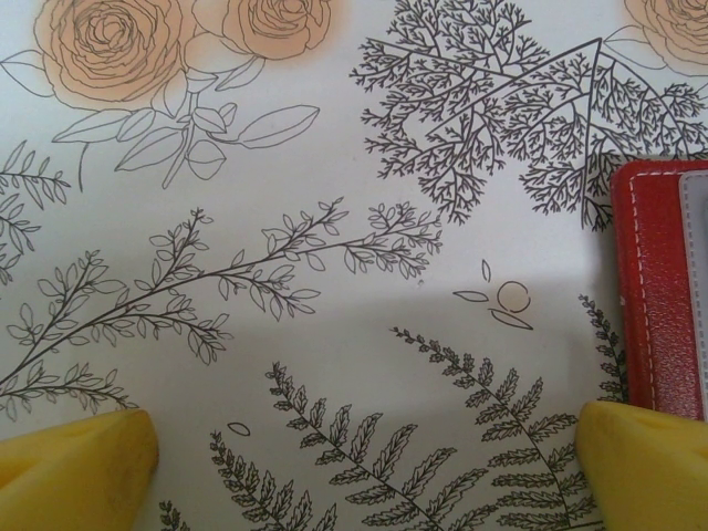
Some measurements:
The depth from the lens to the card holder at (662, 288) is 8.9 cm.
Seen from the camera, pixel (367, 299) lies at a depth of 9.8 cm.
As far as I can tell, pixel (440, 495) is 9.3 cm from the camera.
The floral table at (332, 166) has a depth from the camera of 10.2 cm.
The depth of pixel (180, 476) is 9.4 cm.
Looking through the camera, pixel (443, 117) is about 10.3 cm away.
